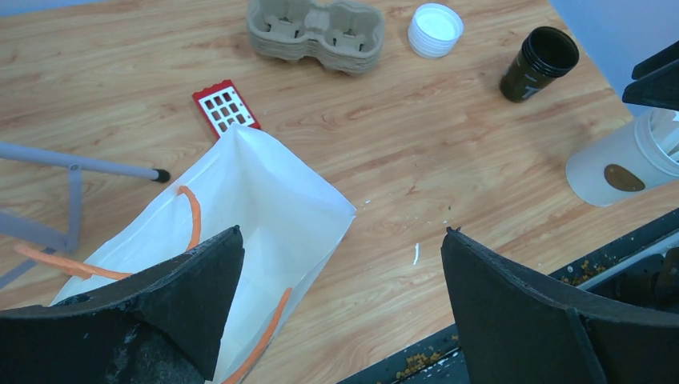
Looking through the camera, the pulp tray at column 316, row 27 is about 53.4 cm away.
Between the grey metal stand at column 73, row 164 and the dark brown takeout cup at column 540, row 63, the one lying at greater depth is the dark brown takeout cup.
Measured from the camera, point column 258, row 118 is 55.5 cm away.
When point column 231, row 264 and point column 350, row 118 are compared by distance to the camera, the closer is point column 231, row 264.
